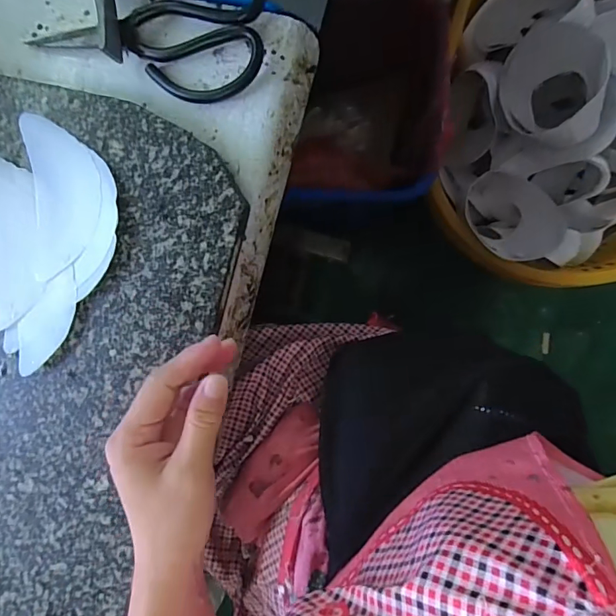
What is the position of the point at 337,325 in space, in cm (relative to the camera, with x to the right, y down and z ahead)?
(2.9, 1.7, 43.7)

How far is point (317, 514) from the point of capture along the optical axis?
1.146 ft

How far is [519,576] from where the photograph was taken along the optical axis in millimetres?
169

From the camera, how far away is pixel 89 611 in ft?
1.055

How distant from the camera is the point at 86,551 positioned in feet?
1.045

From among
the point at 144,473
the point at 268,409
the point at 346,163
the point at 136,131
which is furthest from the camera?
the point at 346,163

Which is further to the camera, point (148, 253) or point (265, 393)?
point (265, 393)

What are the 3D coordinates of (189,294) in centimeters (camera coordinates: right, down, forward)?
(-8.5, -1.0, 30.5)

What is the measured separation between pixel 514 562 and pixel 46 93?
40.0 centimetres

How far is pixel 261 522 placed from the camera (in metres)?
0.386

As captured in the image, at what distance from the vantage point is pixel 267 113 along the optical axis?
1.026ft

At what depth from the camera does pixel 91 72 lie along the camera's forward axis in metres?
0.321

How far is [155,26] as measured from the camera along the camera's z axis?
1.034 ft

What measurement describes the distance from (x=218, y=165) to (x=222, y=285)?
0.278 ft

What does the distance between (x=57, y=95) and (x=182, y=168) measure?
112 mm

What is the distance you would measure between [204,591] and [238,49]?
0.361 m

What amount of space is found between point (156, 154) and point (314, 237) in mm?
692

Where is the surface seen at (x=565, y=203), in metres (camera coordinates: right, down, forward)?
(0.418, -0.172, 0.723)

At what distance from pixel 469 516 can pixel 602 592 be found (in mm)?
60

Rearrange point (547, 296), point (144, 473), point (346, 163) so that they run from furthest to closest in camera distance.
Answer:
1. point (547, 296)
2. point (346, 163)
3. point (144, 473)

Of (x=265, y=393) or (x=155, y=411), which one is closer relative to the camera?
(x=155, y=411)

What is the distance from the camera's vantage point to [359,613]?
0.202 meters

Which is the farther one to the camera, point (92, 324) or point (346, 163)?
point (346, 163)
